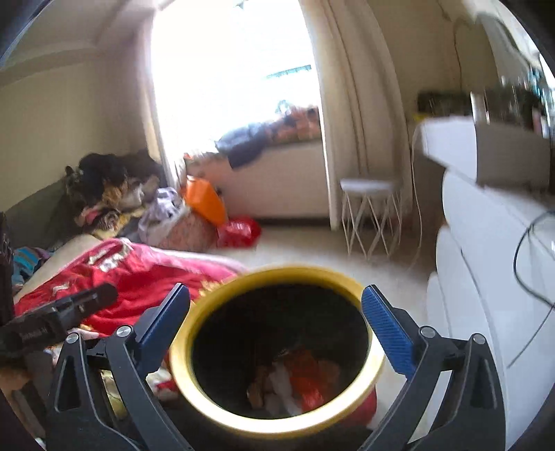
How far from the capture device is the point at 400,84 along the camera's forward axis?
0.923m

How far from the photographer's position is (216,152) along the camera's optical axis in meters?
1.733

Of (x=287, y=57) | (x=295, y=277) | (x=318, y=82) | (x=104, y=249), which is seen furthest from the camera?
(x=287, y=57)

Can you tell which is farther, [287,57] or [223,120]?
[223,120]

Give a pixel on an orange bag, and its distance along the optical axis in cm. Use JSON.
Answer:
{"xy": [205, 201], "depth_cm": 162.4}

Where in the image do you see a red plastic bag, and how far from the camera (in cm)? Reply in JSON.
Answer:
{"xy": [239, 231], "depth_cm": 164.9}

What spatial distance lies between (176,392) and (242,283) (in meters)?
0.209

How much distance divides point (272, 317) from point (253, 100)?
75.72 inches

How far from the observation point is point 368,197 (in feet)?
3.288

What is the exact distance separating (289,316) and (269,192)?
1413 millimetres

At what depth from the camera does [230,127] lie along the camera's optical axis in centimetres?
175.3

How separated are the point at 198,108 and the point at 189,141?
0.390 meters

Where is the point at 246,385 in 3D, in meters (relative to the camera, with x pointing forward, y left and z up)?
(0.328, 0.058, -0.307)

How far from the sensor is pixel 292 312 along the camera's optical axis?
1.167 feet

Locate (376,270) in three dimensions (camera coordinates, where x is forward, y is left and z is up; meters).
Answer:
(1.048, -0.540, -0.230)

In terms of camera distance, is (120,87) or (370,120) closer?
(370,120)

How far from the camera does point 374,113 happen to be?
1045 mm

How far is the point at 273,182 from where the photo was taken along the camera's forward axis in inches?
64.45

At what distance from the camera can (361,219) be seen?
1.259 m

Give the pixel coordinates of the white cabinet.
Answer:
(486,295)
